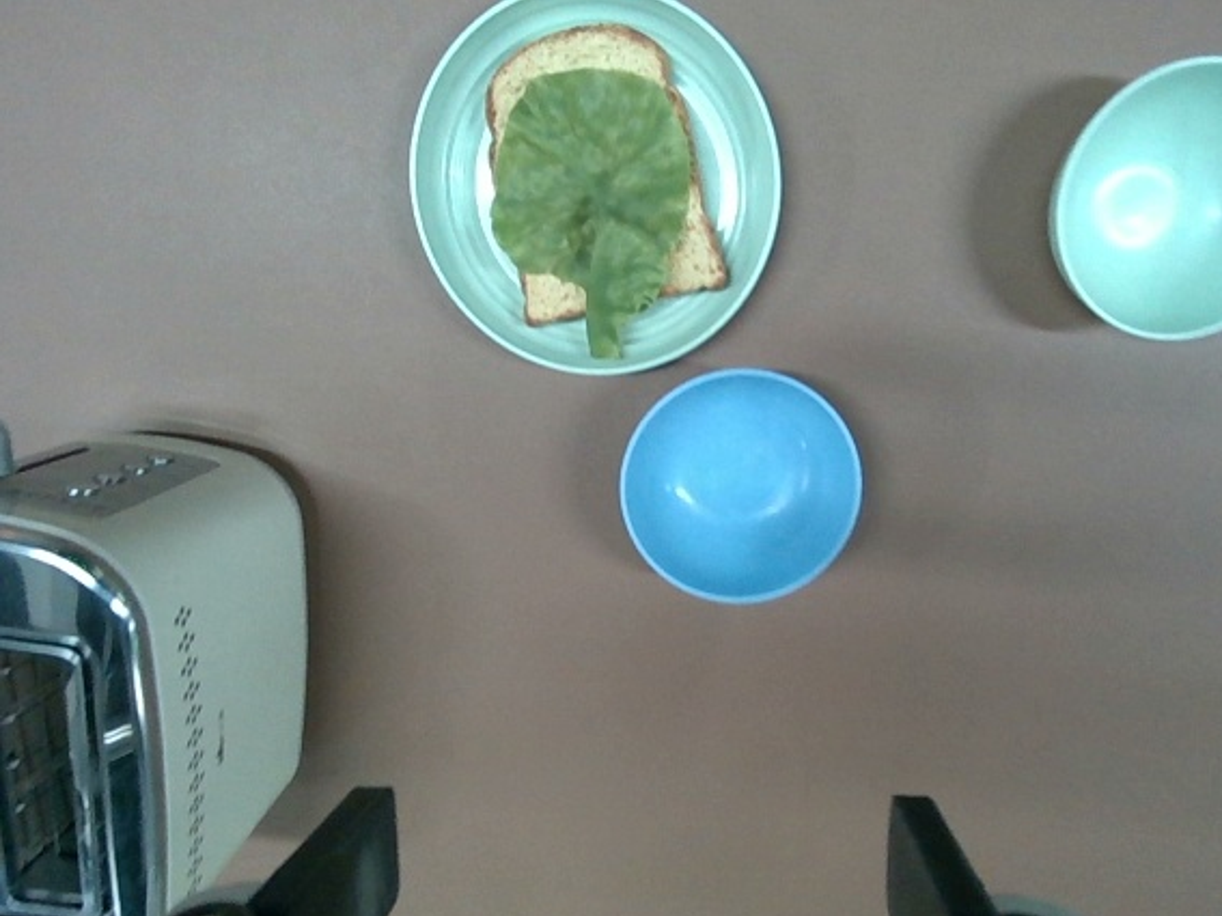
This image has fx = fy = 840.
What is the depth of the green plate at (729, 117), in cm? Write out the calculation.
Actual size: about 19.8 cm
Edge pixels: (412, 186), (781, 186)
Size in pixels = 781 - 412 = 369 px
Depth = focal length * actual size / size in pixels = 840 * 19.8 / 369 = 45.1 cm
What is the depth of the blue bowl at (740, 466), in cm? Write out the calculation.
Actual size: about 13.5 cm
Edge pixels: (621, 486), (861, 486)
Size in pixels = 861 - 621 = 240 px
Depth = focal length * actual size / size in pixels = 840 * 13.5 / 240 = 47.2 cm
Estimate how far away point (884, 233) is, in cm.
47.8
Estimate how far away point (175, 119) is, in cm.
45.9
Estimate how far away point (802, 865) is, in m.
0.608
